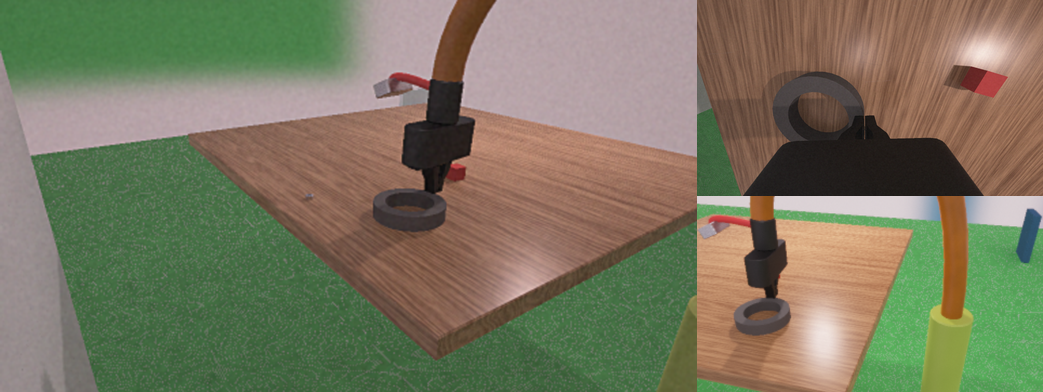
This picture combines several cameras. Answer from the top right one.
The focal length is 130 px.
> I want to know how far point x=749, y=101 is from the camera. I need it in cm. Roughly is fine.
Approximately 19 centimeters
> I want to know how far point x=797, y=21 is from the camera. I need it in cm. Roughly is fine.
Approximately 15 centimeters
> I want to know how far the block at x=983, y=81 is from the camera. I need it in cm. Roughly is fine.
Approximately 15 centimeters
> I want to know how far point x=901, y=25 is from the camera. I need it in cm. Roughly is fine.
Approximately 15 centimeters
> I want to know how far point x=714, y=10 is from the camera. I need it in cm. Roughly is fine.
Approximately 14 centimeters
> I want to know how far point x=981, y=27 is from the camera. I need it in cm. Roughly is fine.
Approximately 15 centimeters
